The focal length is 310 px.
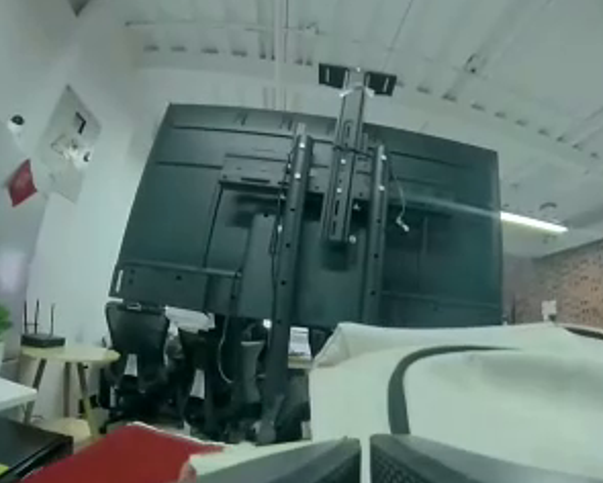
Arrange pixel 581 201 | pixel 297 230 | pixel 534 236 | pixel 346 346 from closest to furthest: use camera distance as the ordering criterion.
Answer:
pixel 346 346 < pixel 297 230 < pixel 581 201 < pixel 534 236

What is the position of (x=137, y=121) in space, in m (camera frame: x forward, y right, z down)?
(2.686, -1.490, -1.086)

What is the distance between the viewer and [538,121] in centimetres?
232.5

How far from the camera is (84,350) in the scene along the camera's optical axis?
1.662 meters

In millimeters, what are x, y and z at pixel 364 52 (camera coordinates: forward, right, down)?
(2188, 432, -1467)

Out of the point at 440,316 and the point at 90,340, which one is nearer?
the point at 440,316

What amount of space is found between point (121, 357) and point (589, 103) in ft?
14.478

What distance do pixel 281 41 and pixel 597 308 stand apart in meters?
4.864

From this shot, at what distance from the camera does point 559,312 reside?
3.630m

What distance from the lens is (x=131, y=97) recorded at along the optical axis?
244.9 centimetres

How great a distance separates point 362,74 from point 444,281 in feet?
2.381

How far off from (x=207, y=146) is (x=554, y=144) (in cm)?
320.5

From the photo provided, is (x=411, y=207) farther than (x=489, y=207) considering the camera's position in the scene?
No

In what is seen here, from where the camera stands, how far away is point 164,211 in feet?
3.189

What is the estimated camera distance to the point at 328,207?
835 millimetres

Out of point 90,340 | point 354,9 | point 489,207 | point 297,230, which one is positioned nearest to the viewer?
point 297,230

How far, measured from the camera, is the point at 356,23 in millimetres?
1954

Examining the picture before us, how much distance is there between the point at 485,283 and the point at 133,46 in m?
2.969

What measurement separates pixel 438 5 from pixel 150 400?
3548mm

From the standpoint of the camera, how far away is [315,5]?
1878mm

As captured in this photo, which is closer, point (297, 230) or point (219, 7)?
point (297, 230)

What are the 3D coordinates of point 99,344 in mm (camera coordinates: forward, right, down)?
(2358, -1723, 806)

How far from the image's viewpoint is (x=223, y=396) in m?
1.726
